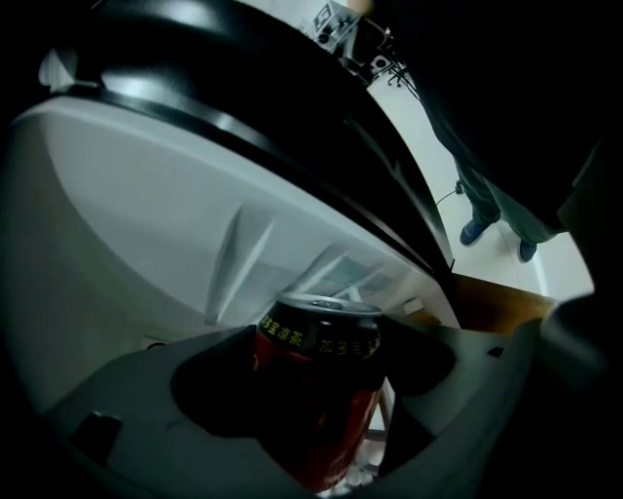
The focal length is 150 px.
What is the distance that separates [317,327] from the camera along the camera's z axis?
87 millimetres

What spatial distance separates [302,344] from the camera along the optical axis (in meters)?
0.083

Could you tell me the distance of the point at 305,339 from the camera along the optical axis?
84mm

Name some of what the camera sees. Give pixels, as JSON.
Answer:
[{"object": "red drink can", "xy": [325, 419]}]
